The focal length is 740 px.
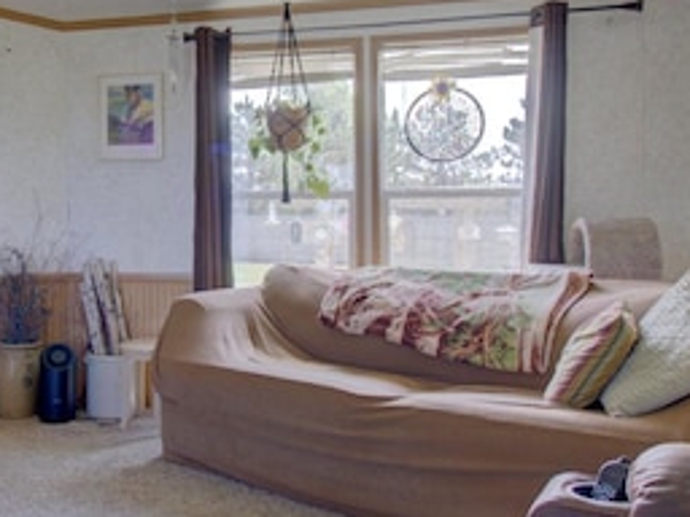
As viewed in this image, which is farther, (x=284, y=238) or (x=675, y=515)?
(x=284, y=238)

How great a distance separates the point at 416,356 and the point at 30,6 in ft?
9.92

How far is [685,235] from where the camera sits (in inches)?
176

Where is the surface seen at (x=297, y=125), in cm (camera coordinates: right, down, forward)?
(-31, -79, 443)

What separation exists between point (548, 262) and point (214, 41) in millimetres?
2249

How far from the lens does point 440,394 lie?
3.00 m

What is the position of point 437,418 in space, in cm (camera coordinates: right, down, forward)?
(29, 56, 278)

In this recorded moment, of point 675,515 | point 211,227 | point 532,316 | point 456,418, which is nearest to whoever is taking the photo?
point 675,515

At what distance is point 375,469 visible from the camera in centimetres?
287

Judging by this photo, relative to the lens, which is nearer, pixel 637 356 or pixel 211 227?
pixel 637 356

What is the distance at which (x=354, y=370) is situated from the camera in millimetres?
3441

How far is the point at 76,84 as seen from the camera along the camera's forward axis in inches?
179

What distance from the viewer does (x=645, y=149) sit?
4439 mm

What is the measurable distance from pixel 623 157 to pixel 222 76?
7.34 feet

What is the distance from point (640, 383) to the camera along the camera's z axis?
274 centimetres

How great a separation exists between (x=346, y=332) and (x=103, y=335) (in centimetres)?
151

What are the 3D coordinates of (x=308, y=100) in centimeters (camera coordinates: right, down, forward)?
(-25, -96, 457)

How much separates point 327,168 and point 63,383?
203 centimetres

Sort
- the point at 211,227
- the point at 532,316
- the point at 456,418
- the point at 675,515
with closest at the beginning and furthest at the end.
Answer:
the point at 675,515 → the point at 456,418 → the point at 532,316 → the point at 211,227

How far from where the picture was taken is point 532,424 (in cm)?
267

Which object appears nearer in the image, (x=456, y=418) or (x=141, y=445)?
(x=456, y=418)

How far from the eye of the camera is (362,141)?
4560 millimetres

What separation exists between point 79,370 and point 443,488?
2459mm
